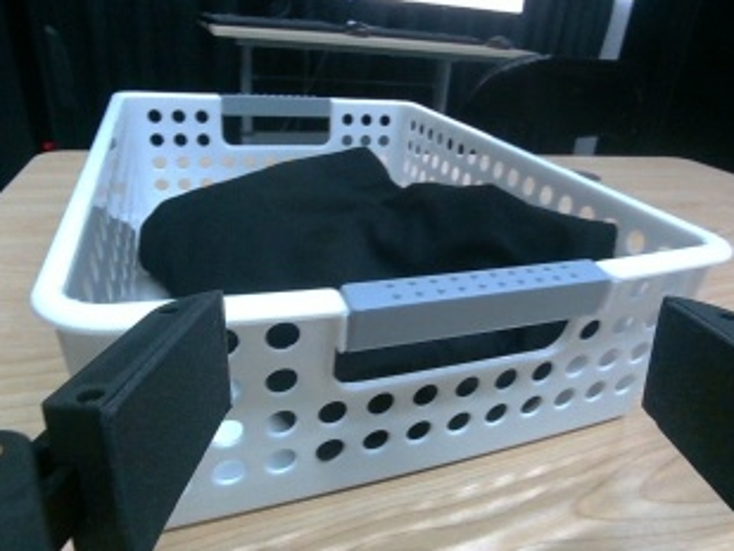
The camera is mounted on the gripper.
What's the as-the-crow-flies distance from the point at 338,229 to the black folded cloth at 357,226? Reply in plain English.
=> The point at 338,229 and the black folded cloth at 357,226 are 0.010 m apart.
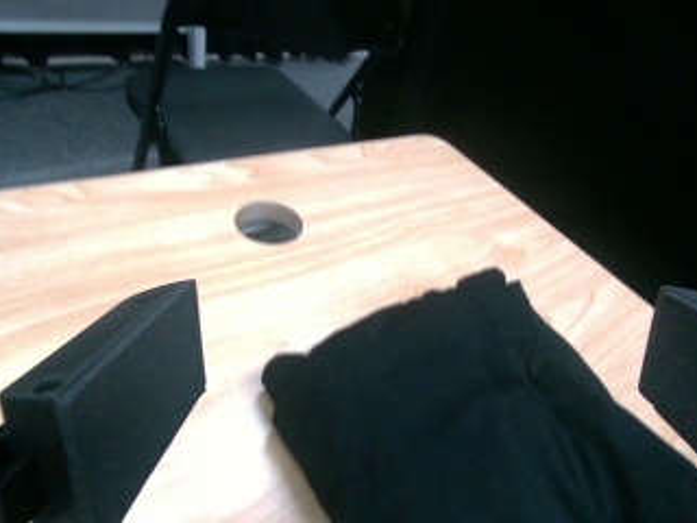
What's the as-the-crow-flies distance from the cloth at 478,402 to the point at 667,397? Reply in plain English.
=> The cloth at 478,402 and the point at 667,397 are 0.158 m apart.
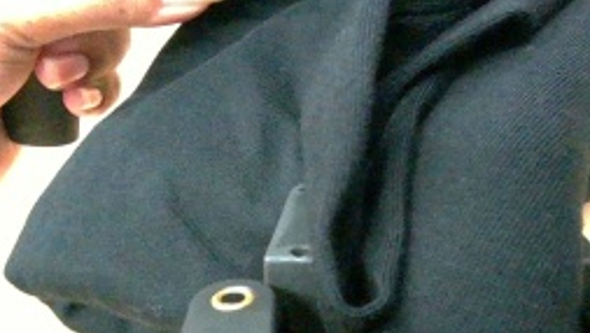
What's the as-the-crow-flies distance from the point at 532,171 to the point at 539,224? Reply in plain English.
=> The point at 532,171 and the point at 539,224 are 0.008 m apart.
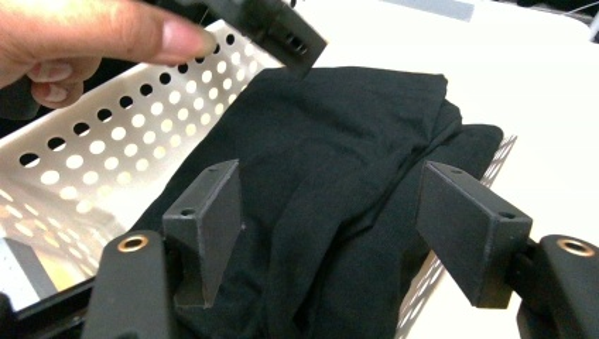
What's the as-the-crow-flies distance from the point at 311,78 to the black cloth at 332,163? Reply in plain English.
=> The point at 311,78 and the black cloth at 332,163 are 0.078 m apart.
